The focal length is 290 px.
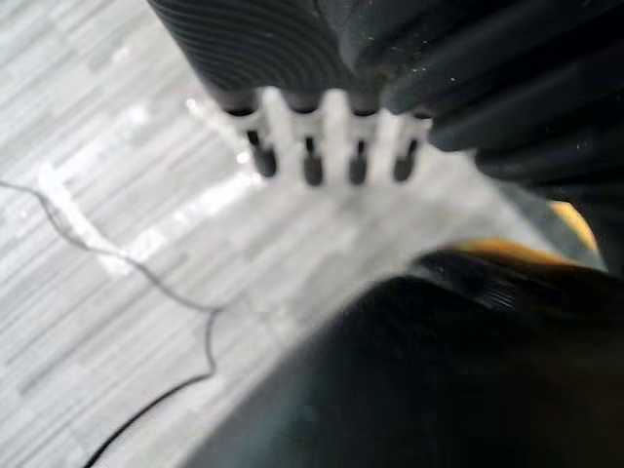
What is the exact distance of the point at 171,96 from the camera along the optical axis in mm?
687

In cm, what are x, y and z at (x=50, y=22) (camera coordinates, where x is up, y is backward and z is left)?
(56.2, -74.2, 69.7)

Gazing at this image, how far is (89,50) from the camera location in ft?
2.366

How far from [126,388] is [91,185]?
0.441 m

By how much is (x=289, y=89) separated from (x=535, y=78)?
75mm

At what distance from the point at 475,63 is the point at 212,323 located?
0.606 meters

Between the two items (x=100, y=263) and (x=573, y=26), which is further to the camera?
(x=100, y=263)

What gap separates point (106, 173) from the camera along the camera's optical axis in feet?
2.177

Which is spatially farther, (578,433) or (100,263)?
(100,263)

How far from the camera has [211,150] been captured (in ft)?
2.155

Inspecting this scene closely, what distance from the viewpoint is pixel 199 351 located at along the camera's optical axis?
22.94 inches

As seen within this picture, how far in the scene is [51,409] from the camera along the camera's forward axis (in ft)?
1.909

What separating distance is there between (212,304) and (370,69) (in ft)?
1.952

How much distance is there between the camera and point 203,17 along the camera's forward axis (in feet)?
0.214

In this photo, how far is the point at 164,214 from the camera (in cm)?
63.8

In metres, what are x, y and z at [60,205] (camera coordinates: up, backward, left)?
(0.081, -0.655, 0.579)

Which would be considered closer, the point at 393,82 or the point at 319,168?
the point at 393,82

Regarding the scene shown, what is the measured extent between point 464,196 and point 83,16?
3.352ft

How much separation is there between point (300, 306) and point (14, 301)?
61.5cm

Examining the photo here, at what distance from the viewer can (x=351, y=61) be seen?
7.6 cm

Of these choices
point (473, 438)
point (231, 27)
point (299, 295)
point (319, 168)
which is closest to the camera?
point (231, 27)

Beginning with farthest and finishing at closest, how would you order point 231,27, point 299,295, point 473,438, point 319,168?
1. point 299,295
2. point 319,168
3. point 473,438
4. point 231,27

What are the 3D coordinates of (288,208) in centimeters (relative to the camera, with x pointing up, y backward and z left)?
(7.2, -62.2, 7.0)
